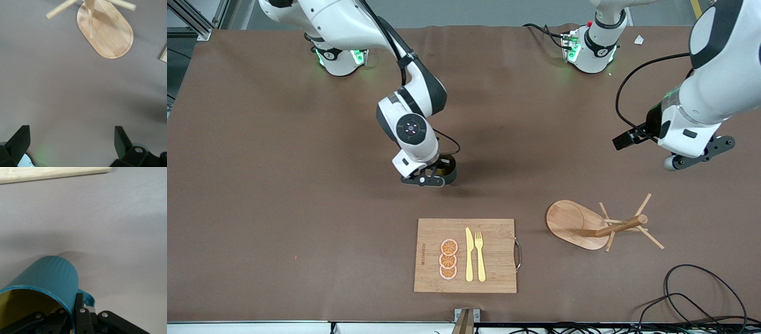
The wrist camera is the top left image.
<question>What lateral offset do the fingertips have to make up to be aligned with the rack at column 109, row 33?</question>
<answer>Right 4 inches.</answer>
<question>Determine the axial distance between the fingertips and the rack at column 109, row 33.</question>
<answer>13 inches.</answer>
